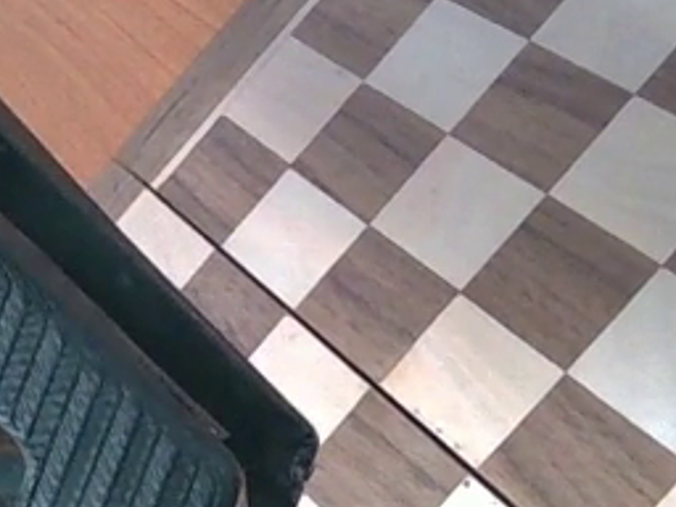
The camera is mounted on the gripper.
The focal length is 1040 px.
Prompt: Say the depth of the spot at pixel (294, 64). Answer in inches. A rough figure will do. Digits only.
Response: 11

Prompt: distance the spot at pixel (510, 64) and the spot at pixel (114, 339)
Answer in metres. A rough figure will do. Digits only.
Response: 0.20

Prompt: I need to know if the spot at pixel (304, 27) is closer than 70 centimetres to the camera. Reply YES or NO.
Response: YES

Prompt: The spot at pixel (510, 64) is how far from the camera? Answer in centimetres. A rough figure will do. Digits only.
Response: 27

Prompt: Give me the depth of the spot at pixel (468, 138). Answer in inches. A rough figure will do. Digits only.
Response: 10

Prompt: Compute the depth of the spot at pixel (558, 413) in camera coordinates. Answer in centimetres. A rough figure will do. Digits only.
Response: 23

